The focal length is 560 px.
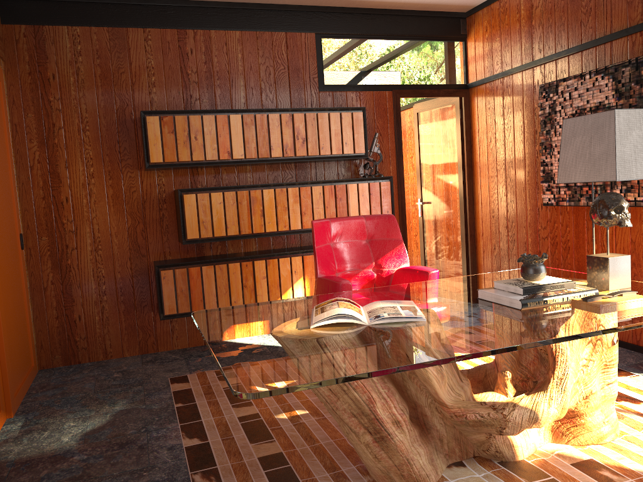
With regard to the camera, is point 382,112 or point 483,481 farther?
point 382,112

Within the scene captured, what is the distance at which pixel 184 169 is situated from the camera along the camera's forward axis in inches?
164

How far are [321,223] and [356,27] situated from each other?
2.03m

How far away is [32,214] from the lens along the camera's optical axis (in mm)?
3855

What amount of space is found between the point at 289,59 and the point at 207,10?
70 centimetres

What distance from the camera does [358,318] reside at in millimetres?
2037

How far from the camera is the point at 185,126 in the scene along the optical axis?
384 cm

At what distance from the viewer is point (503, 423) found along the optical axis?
2.10m

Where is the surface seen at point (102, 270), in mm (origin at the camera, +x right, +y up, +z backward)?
(-1585, -211, -4022)

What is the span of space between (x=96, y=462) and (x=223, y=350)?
3.71ft

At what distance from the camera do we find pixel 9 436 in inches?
111

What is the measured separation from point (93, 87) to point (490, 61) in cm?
309

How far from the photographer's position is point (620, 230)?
11.5 feet

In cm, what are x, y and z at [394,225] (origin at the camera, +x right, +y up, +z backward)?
(45, 9, -344)

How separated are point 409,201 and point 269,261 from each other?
8.26 ft

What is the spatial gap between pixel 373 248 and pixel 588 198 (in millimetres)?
1465

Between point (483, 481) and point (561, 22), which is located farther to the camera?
point (561, 22)

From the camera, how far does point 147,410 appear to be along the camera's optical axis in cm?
304

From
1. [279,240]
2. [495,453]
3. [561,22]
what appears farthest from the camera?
[279,240]

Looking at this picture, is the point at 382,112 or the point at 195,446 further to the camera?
the point at 382,112

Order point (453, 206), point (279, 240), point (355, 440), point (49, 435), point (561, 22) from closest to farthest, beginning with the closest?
point (355, 440)
point (49, 435)
point (561, 22)
point (279, 240)
point (453, 206)

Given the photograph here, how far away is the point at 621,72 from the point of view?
10.9ft

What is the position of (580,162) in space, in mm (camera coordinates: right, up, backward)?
(1068, 322, -2296)
